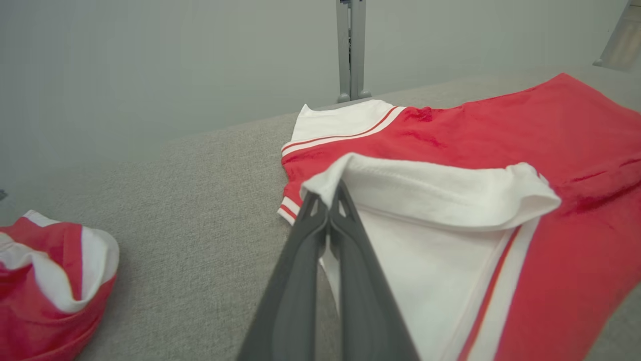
Between the spot at <169, 266> and the spot at <305, 58>, the greater distance from the camera belongs to the spot at <305, 58>.
Measured from the camera, the grey upright post at <350, 50> is 66 cm away.
Looking through the camera, the spot at <255, 189> is about 22 cm away.
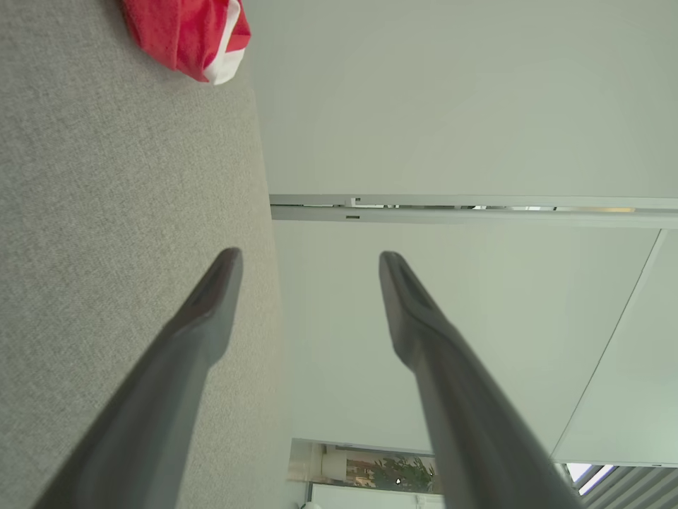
Between the spot at <3, 386> and the garment at <186, 32>, the greater distance from the camera belongs to the garment at <186, 32>.
Measured from the camera, the spot at <354, 129> is 78 cm away.
Looking through the camera, the spot at <611, 390> is about 118 cm away.
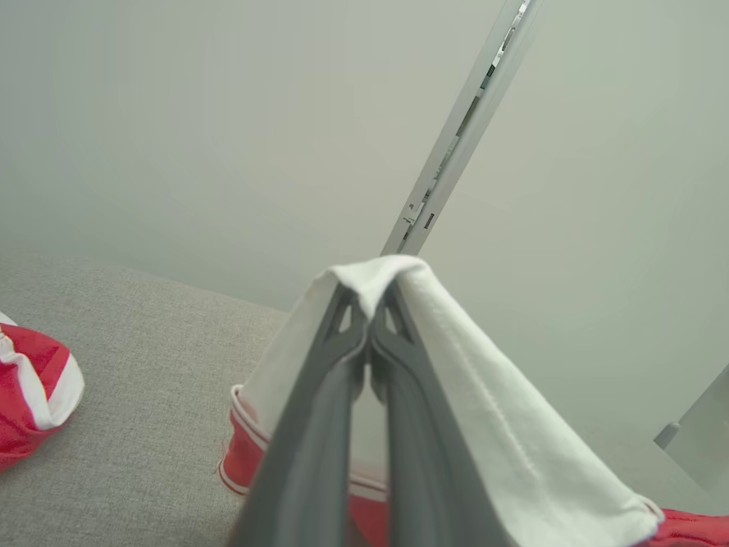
Between the spot at <590, 362> and the spot at <119, 25>, the greater distance from the camera belongs to the spot at <590, 362>.
Measured from the camera, the spot at <463, 52> is 71 cm away.
Looking through the camera, the spot at <90, 79> is about 63 cm away.
